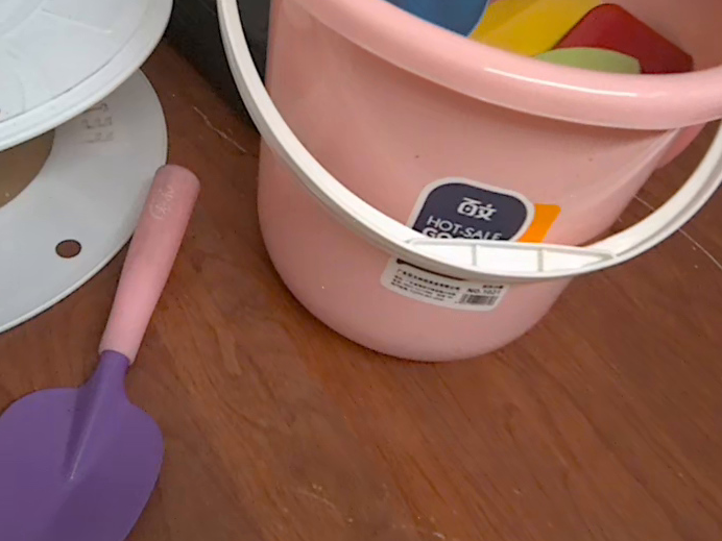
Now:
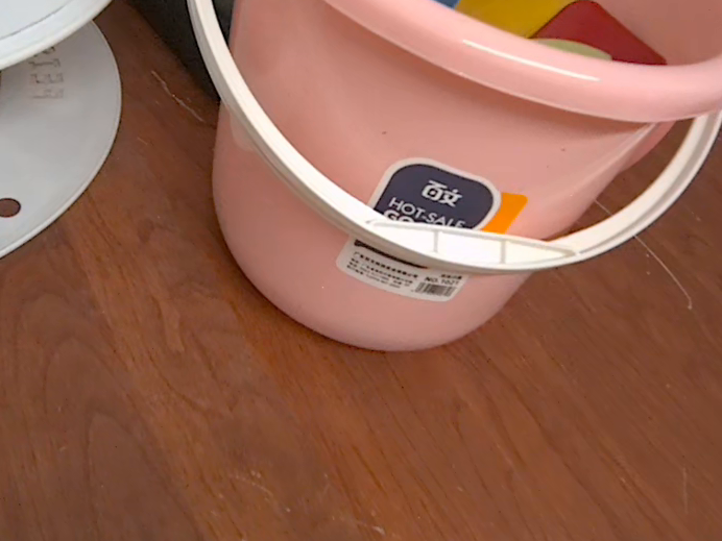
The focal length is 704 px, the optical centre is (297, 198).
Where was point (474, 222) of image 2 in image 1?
[510, 234]
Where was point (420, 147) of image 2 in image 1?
[452, 167]
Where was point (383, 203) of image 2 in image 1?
[421, 222]
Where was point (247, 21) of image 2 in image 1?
[281, 59]
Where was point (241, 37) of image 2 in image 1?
[277, 75]
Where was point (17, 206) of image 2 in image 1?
[78, 247]
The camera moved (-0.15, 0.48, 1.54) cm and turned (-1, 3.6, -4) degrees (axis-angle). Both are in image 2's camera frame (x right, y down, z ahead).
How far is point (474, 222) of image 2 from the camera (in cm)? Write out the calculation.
Same point in image 1: (510, 234)
Lens distortion: small
With the camera's turn undone = (510, 234) rotated by (1, -3.6, 4) degrees = (460, 234)
Parallax in x = 460 − 474 = -14 px
Pixels from centre = 460 − 297 = 163 px
Depth = (focal length × move right − pixels from centre × move ahead) / parallax = (704 × (-0.15) − 163 × 1.54) / (-14) = (-105.6 − 251.02) / (-14) = -356.62 / (-14) = 25.5 cm
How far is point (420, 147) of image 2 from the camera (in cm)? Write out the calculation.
Same point in image 1: (452, 167)
Lens distortion: small
With the camera's turn undone = (452, 167) rotated by (1, -3.6, 4) degrees = (409, 164)
Parallax in y = 164 − 147 = 17 px
Pixels from centre = 164 − 198 = -34 px
Depth = (focal length × move down − pixels from centre × move ahead) / parallax = (704 × 0.48 − (-34) × 1.54) / 17 = (337.92 − (-52.36)) / 17 = 390.28 / 17 = 23.0 cm
